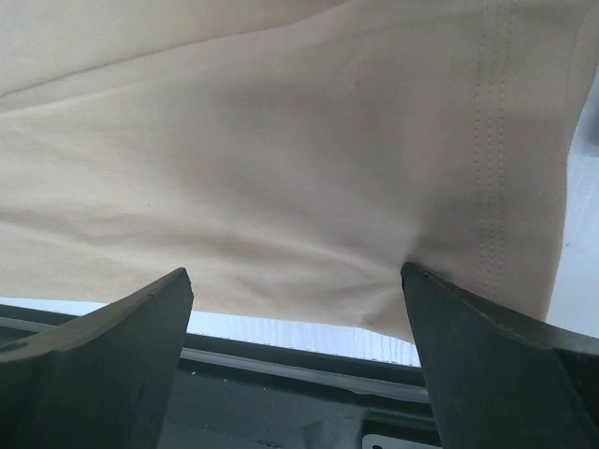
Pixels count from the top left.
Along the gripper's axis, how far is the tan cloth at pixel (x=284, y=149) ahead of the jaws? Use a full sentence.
Along the tool axis, the tan cloth sits beyond the tool tip by 29 millimeters.
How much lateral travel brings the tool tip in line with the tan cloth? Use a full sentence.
Compared with the fingertips, the tan cloth sits off to the side by 5 millimeters to the left.
